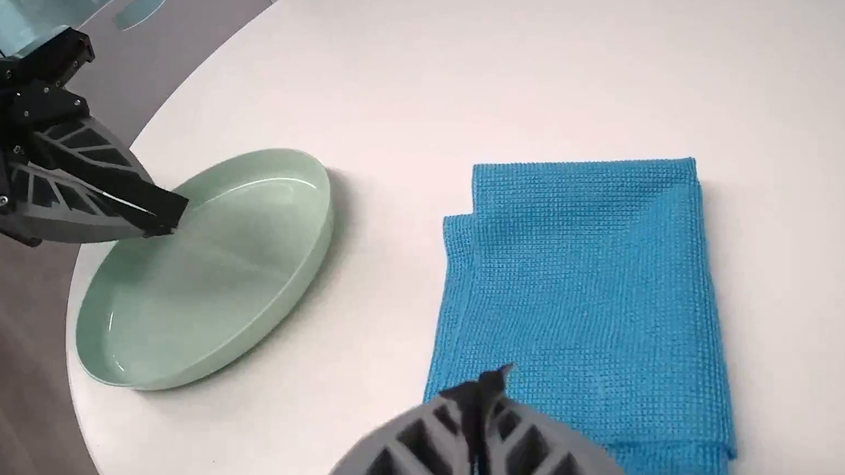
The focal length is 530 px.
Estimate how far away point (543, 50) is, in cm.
38.7
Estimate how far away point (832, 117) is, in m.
0.258
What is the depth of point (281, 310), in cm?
28.0
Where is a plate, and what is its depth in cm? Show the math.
Pixel: (228, 276)
Edges: (94, 378), (325, 168)
Size in the image = √((325 − 94)² + (378 − 168)²) = 312 px
Actual size ≈ 19.0 cm
Distance from the camera = focal length × actual size / size in the image = 530 × 19.0 / 312 = 32.3 cm
